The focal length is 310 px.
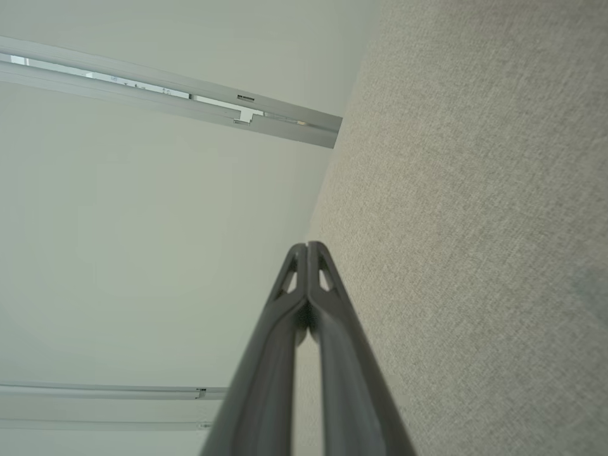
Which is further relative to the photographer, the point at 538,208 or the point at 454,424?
the point at 454,424

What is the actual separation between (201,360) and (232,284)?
221mm

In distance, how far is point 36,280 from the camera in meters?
0.52

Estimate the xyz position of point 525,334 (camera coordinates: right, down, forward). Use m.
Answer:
(0.103, 0.050, 0.146)

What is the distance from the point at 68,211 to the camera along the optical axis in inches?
18.81

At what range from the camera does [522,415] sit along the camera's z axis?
144 millimetres

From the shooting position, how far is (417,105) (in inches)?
9.84

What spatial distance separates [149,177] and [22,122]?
179 mm

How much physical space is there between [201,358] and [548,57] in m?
0.73

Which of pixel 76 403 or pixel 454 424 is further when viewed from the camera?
pixel 76 403

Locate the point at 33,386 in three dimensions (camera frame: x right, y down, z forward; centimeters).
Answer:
(-58.2, 34.2, 63.4)

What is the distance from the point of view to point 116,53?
0.39 meters

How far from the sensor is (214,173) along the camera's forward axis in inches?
19.39

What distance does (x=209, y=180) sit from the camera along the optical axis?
49.7 centimetres

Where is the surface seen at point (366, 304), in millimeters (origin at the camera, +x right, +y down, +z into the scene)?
(54, 67, 277)

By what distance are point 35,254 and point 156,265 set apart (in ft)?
0.64

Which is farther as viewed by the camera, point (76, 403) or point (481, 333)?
point (76, 403)

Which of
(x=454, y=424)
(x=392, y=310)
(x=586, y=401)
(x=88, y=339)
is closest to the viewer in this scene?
(x=586, y=401)

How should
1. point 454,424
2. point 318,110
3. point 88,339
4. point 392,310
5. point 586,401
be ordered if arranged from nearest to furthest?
1. point 586,401
2. point 454,424
3. point 392,310
4. point 318,110
5. point 88,339

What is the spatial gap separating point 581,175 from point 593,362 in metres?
0.08

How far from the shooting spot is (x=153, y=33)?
38.9 centimetres

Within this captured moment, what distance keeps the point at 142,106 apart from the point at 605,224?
486mm

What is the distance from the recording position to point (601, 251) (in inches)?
4.81
